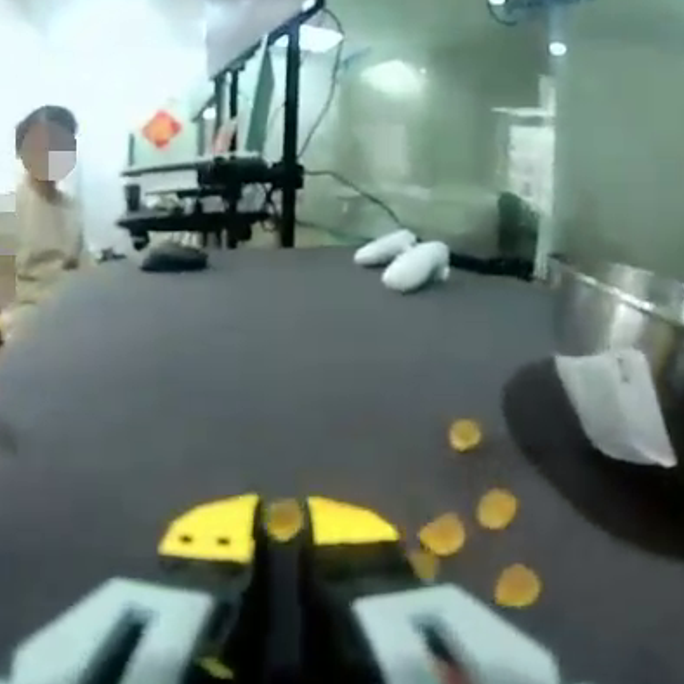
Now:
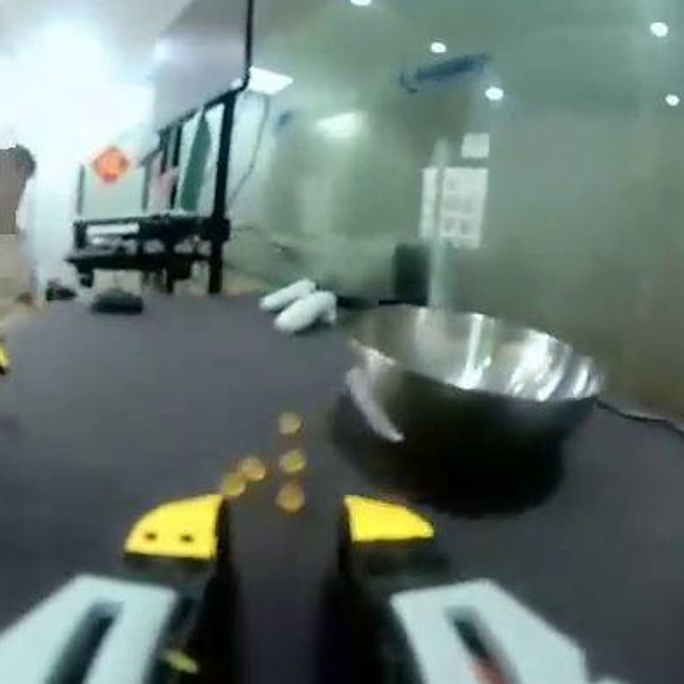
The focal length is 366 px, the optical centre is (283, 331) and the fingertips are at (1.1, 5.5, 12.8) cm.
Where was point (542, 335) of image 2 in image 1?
out of view
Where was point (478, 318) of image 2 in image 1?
[677, 284]
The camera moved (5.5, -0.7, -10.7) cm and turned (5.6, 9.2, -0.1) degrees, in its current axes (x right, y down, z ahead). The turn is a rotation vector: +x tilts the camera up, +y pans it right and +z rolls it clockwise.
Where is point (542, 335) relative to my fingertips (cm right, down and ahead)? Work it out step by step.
Same point in image 1: out of view, so can't triangulate
Estimated depth ~ 25.9 cm
Right of the camera ~ 22.4 cm
Down from the camera ~ 0.4 cm
From the fingertips = (right, down, depth) - fingertips = (22.4, 0.4, 25.9) - (1.1, 5.5, 12.8) = (21.3, -5.1, 13.1) cm
Is that point where the fingertips would close? no
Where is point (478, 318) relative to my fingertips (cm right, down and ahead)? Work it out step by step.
Same point in image 1: (677, 284)
Lens distortion: too large to triangulate
Estimated depth ~ 30.4 cm
Right of the camera ~ 18.0 cm
Down from the camera ~ -1.2 cm
From the fingertips = (right, down, depth) - fingertips = (18.0, -1.2, 30.4) - (1.1, 5.5, 12.8) = (16.9, -6.7, 17.6) cm
Is that point where the fingertips would close? no
